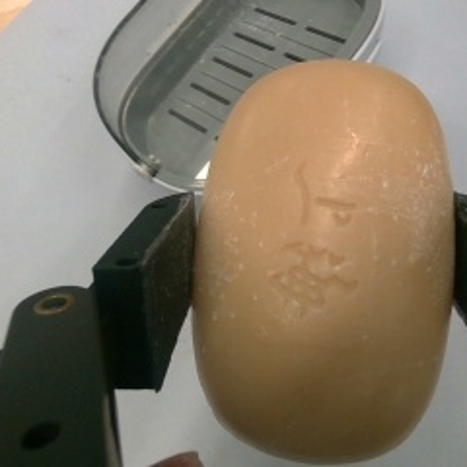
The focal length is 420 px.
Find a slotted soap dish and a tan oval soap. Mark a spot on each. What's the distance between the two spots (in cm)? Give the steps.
Slotted soap dish: pixel (189, 49), depth ≈ 19.6 cm
Tan oval soap: pixel (323, 251), depth ≈ 7.6 cm
Difference in the image plane ≈ 10.4 cm
Depth difference = 19.6 − 7.6 = 12.0 cm
Total distance = √(difference in the image plane² + depth difference²) = √(10.4² + 12.0²) = 15.9 cm
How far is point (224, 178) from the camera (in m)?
0.09
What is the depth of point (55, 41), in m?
0.24
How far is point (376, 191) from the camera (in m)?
0.08
